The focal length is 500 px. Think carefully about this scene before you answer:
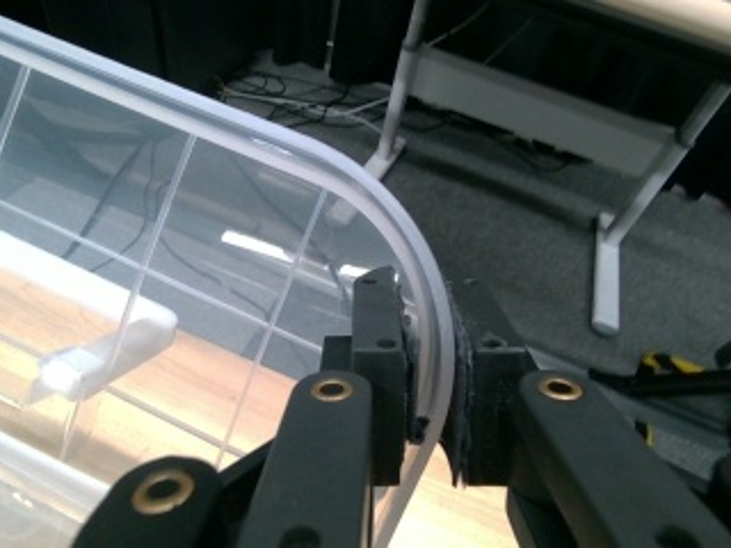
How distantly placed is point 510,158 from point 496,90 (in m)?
0.451

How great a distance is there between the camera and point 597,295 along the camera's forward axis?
4.346ft

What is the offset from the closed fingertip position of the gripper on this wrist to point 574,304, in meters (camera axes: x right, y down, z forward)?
(0.557, 0.077, 1.223)

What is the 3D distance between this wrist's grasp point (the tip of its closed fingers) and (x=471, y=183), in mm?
1565

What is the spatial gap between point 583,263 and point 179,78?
4.192 ft

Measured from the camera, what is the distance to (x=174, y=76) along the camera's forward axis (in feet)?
4.507

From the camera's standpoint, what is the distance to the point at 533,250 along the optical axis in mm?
1450

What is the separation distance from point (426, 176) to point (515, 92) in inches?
15.08

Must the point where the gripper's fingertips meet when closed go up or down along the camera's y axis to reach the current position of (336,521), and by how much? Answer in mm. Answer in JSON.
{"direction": "down", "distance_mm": 19}

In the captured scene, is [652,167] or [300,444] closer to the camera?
[300,444]

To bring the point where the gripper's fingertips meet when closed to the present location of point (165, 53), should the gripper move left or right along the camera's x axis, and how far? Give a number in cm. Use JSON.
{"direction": "left", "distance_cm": 53.1}

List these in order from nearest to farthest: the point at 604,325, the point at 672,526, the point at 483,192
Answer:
the point at 672,526 < the point at 604,325 < the point at 483,192

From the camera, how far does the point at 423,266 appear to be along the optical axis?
9.4 centimetres

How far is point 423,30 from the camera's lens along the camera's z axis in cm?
128.3

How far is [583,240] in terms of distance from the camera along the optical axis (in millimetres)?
1519

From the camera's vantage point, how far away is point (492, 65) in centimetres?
153.7

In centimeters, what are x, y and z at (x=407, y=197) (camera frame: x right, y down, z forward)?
(12.9, -23.2, 150.9)

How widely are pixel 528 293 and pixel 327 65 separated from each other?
3.780 ft

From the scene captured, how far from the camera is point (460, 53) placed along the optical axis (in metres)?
1.525

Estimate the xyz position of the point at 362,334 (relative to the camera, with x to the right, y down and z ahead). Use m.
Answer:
(-0.001, 0.010, 0.084)

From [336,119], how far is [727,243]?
138.5cm

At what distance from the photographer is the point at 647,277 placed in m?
1.457

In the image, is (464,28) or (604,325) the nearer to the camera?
(604,325)

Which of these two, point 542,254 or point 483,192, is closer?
point 542,254

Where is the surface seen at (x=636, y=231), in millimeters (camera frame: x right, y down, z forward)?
(882, -138, 1593)

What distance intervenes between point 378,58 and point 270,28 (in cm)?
41.6

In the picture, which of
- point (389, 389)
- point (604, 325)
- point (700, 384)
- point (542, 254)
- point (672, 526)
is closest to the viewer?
point (672, 526)
